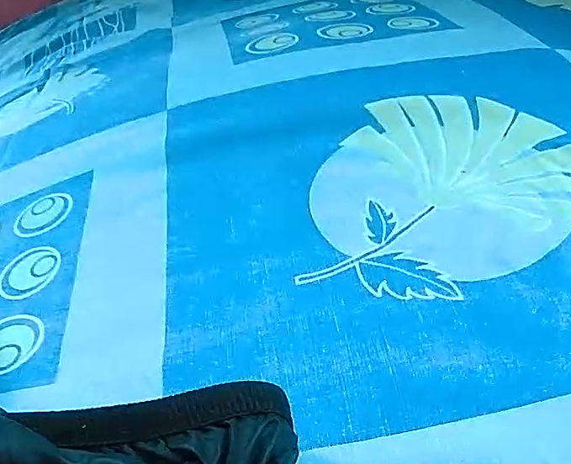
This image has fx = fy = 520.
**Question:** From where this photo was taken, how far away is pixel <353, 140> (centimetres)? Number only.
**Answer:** 23.9

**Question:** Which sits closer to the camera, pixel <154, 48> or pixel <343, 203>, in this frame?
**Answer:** pixel <343, 203>

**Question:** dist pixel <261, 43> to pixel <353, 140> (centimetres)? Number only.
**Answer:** 16.9

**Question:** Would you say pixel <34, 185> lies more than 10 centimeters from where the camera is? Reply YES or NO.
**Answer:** YES.

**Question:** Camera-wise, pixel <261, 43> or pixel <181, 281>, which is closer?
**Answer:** pixel <181, 281>

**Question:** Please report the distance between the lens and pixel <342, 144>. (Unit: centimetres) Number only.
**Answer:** 23.9

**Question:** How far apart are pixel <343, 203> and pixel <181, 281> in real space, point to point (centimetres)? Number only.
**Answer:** 7.0

